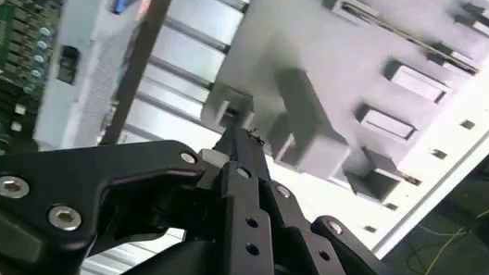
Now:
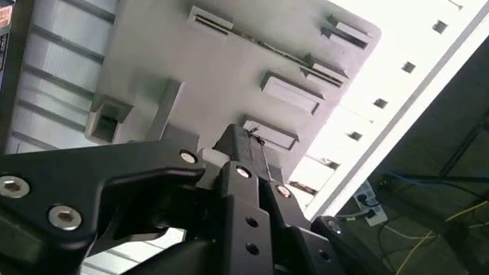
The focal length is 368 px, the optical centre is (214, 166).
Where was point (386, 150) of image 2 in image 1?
out of view
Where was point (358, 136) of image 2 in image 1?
[471, 125]
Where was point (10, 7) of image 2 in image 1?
out of view
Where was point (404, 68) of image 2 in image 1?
out of view
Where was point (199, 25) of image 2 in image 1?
[343, 12]
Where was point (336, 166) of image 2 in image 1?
[444, 155]
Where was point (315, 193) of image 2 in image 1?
[418, 183]
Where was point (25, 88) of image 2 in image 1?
[144, 79]
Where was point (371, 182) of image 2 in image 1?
hidden
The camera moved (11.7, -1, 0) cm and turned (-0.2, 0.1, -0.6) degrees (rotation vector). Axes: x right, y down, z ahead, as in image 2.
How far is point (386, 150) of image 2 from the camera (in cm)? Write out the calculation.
Same point in image 1: out of view, so can't triangulate
Estimated depth: about 37.6 cm
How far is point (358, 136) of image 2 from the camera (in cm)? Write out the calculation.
Same point in image 1: (471, 125)
Lens distortion: small
With the camera's turn undone = (471, 125) rotated by (0.2, -0.1, 0.6) degrees = (471, 126)
Disparity in x = 471 - 358 = 113 px
Pixels from centre = 471 - 214 = 257 px
Depth = (focal length * move right - pixels from centre * move ahead) / disparity = (368 * 11.7 - 257 * 0) / 113 = (4305.6 - 0) / 113 = 4305.6 / 113 = 38.1 cm
